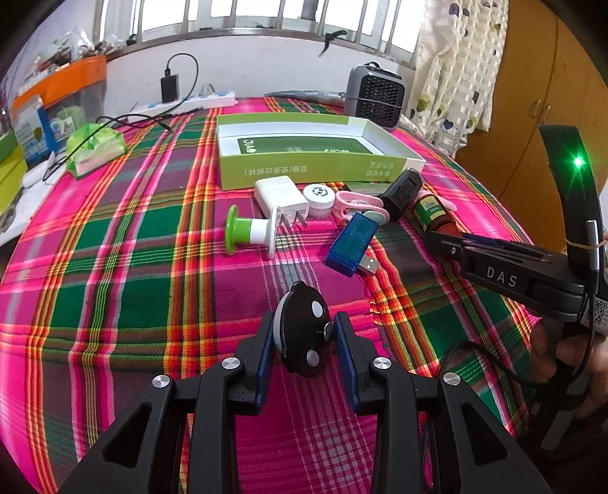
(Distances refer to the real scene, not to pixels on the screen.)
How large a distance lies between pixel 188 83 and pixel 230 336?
28.24 inches

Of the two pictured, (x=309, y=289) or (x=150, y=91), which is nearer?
(x=309, y=289)

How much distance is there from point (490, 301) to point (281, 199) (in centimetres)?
20.1

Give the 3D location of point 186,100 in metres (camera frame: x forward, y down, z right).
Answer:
(0.378, -0.346, -0.255)

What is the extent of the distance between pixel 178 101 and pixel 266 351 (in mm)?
545

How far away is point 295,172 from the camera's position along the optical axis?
20.8cm

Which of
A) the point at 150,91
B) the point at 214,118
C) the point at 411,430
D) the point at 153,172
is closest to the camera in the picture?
the point at 411,430

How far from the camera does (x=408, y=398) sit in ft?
0.184

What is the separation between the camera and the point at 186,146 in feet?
0.857

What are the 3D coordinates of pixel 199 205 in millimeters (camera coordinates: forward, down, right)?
(183, -45, -89)

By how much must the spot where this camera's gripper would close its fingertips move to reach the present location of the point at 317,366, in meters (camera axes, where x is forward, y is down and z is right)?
(-0.034, 0.013, 0.006)

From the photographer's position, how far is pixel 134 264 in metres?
0.137

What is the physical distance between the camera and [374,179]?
0.805 ft

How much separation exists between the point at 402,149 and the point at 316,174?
0.500ft

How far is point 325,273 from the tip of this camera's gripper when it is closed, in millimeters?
39

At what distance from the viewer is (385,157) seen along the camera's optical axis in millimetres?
224

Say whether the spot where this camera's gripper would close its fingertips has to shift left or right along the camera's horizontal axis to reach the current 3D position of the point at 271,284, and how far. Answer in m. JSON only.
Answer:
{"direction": "left", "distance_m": 0.020}

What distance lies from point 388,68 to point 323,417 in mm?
988

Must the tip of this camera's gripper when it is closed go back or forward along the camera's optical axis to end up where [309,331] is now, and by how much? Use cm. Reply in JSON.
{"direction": "back", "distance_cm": 2.9}

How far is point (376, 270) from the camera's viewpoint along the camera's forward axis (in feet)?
0.494

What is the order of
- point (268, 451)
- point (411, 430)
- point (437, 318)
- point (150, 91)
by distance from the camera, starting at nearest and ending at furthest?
point (411, 430)
point (268, 451)
point (437, 318)
point (150, 91)

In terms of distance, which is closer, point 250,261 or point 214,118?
point 250,261

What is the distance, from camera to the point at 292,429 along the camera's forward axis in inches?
3.55

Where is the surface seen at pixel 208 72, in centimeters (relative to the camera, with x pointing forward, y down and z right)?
(47.4, -53.6, -27.4)

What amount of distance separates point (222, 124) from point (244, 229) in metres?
0.219

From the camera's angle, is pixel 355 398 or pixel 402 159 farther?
pixel 402 159

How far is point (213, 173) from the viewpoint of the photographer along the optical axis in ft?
0.716
